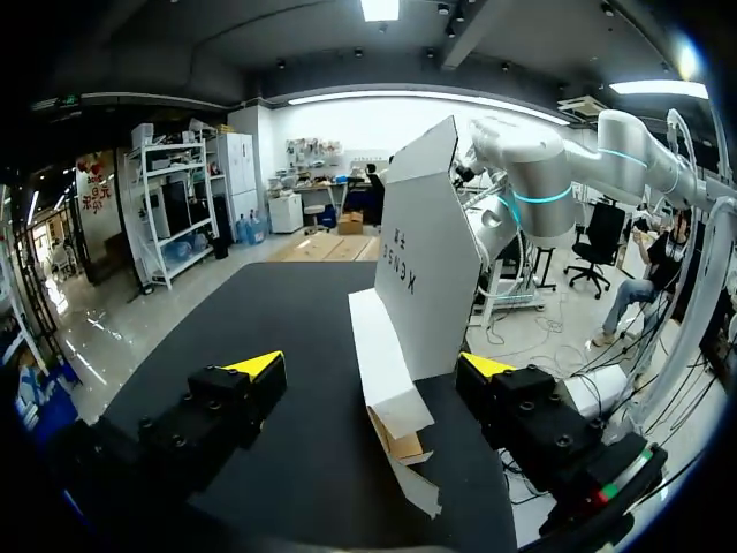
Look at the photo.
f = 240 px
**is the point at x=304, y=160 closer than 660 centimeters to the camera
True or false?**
True

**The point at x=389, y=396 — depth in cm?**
15.1

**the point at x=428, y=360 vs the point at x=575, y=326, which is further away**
point at x=575, y=326

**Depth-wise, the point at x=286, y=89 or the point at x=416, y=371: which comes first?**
point at x=416, y=371

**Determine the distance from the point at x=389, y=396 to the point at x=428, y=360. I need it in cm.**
3.7

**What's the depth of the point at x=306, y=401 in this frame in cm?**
32.4

